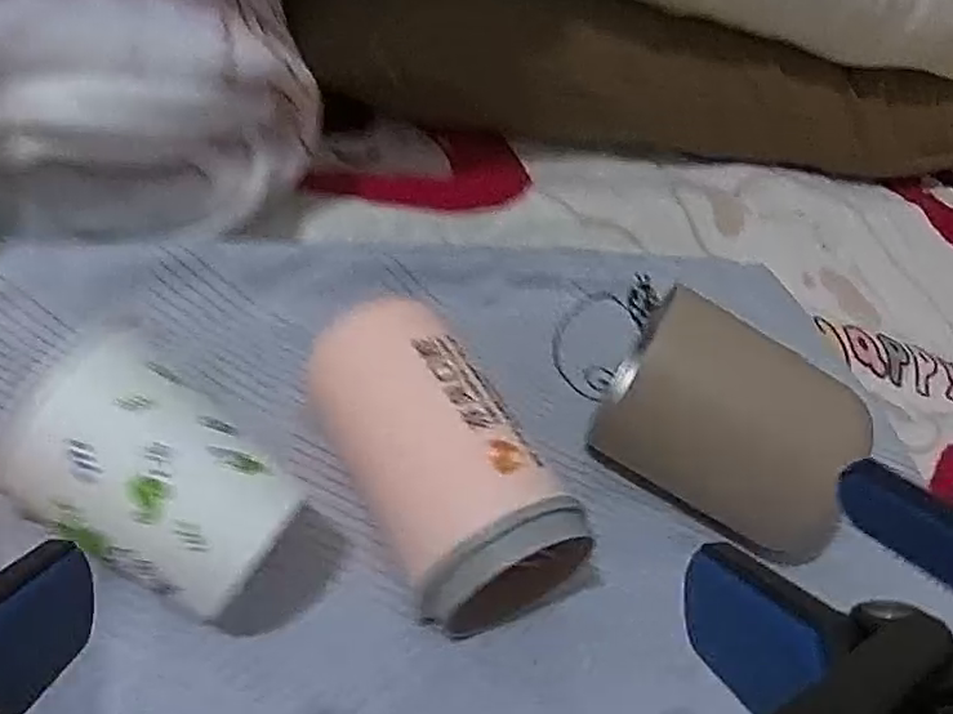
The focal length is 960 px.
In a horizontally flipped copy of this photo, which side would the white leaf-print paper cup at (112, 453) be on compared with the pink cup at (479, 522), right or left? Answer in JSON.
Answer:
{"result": "right"}
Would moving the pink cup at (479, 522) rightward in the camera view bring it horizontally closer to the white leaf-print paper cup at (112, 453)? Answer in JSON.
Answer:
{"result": "no"}
